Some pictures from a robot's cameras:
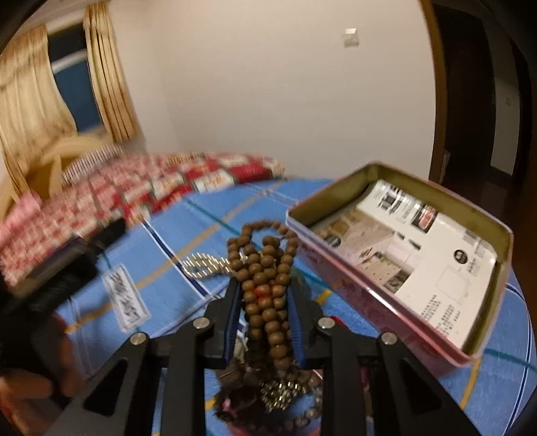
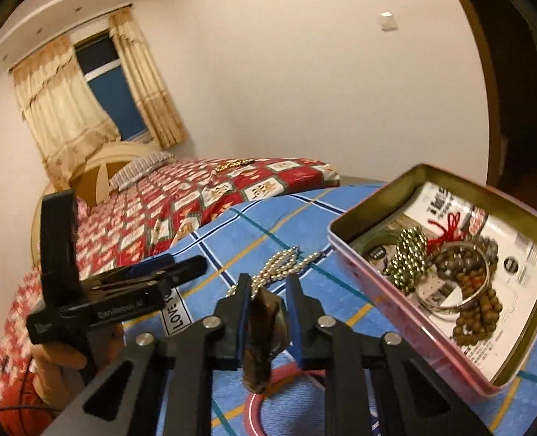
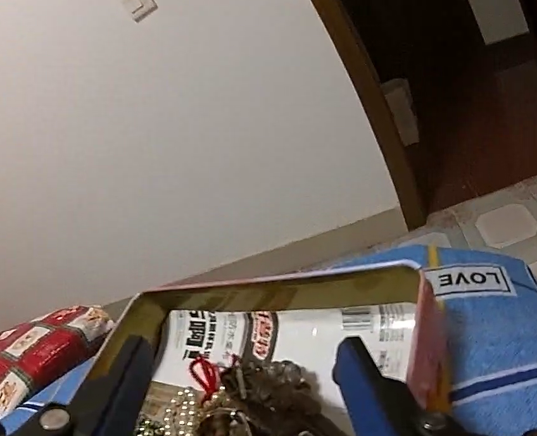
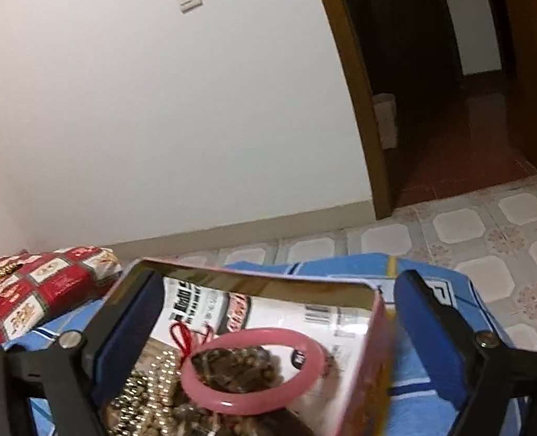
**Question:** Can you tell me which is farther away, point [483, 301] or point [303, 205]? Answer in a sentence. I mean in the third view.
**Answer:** Between point [303, 205] and point [483, 301], the one that lies farther from the camera is point [303, 205].

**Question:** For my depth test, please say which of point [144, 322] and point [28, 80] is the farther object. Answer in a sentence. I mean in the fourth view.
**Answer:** Comparing point [144, 322] with point [28, 80], the object at greater depth is point [28, 80].

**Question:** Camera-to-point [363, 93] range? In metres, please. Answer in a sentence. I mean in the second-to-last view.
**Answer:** The distance between the lens and point [363, 93] is 1.08 metres.

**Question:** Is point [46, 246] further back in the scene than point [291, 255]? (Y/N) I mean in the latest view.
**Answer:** Y

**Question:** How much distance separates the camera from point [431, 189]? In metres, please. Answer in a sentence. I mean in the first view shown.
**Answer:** In camera coordinates, point [431, 189] has a depth of 0.18 metres.

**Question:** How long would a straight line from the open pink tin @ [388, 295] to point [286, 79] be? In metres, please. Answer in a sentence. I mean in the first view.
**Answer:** The direct distance between the open pink tin @ [388, 295] and point [286, 79] works out to 1.33 metres.

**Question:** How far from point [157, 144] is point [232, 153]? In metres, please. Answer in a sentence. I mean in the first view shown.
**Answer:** The actual distance between point [232, 153] and point [157, 144] is close to 0.95 metres.

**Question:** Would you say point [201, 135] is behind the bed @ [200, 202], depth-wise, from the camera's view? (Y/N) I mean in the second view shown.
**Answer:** Y

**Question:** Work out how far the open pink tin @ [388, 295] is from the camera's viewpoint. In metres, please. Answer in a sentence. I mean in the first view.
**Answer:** The distance between the lens and the open pink tin @ [388, 295] is 0.11 metres.

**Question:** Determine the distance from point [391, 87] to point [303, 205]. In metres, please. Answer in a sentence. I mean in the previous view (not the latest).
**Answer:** The Euclidean distance from point [391, 87] to point [303, 205] measures 0.84 metres.

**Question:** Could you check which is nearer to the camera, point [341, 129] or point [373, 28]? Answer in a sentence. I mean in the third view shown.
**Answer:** Weighing point [341, 129] against point [373, 28] for camera distance, the nearer is point [341, 129].

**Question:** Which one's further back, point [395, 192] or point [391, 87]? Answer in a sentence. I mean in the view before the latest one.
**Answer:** For point [395, 192] versus point [391, 87], the deeper object is point [391, 87].

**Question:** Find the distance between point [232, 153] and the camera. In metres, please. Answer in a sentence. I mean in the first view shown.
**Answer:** The z-distance from the camera to point [232, 153] is 1.72 metres.

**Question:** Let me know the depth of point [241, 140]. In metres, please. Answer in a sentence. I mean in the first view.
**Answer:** Looking through the camera, point [241, 140] is about 1.59 metres away.

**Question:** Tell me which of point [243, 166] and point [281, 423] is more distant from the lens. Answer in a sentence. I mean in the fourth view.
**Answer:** Between point [243, 166] and point [281, 423], the one lying at greater depth is point [243, 166].

